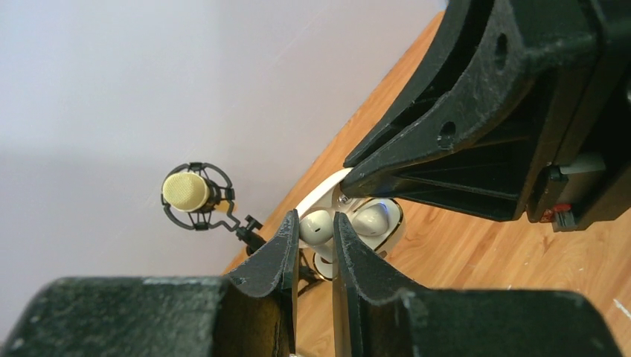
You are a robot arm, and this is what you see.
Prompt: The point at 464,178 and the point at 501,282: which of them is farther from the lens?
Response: point at 501,282

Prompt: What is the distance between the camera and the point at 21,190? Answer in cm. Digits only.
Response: 48.7

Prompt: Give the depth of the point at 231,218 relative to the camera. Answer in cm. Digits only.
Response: 44.6

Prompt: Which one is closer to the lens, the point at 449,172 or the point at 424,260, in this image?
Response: point at 449,172

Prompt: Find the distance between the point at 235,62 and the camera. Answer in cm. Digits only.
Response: 60.9

